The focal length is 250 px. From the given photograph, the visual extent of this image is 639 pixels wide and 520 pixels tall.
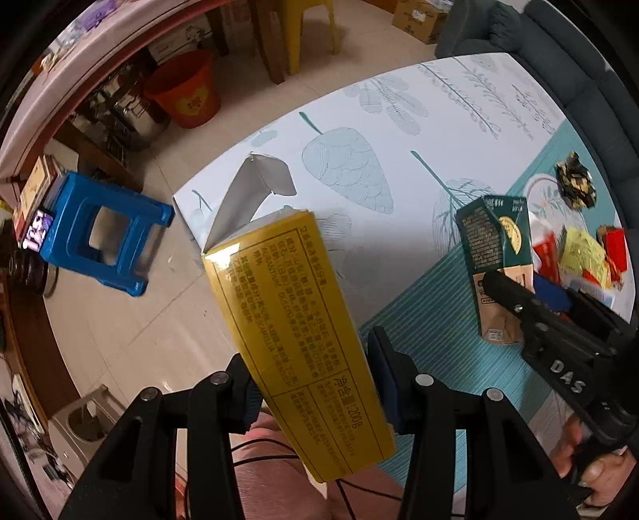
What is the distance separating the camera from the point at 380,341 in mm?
97

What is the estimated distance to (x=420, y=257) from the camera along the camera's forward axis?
0.170 metres

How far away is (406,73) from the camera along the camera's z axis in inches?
7.64

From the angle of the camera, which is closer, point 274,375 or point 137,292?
point 274,375

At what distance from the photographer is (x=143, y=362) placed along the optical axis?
2.533 feet

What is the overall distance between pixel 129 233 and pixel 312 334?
87.3cm

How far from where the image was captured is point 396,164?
17.9 cm

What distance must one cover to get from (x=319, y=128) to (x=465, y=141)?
0.475 feet

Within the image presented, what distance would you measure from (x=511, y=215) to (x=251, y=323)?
187 mm

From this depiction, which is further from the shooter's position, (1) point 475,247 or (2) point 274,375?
(1) point 475,247

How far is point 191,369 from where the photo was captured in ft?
2.553

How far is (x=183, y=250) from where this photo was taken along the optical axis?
0.821 m

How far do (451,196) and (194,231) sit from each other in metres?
0.208

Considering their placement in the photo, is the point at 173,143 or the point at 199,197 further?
the point at 173,143

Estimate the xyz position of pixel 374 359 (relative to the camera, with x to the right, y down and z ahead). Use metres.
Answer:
(0.023, 0.036, 0.095)

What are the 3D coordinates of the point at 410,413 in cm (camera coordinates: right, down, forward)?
(2.8, 4.3, 6.3)

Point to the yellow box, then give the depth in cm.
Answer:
(297, 345), 7.4 cm

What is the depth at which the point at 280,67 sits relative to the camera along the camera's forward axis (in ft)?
2.820
